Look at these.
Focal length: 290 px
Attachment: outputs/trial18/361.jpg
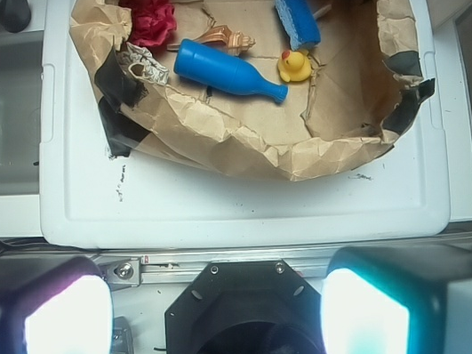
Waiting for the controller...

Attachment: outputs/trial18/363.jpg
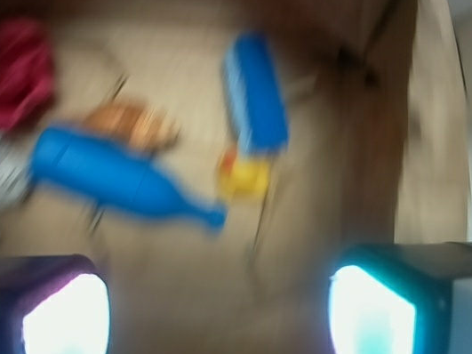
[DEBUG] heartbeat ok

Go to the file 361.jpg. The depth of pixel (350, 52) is 0.308m.
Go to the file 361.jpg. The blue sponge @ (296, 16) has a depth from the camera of 0.283m.
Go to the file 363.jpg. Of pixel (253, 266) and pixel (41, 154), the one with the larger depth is pixel (253, 266).
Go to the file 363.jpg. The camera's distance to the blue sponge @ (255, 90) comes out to 0.174m.
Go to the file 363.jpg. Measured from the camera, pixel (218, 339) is 0.184m away.
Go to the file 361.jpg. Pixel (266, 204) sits 0.288m from the camera.
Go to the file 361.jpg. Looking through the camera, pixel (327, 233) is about 0.292m away.
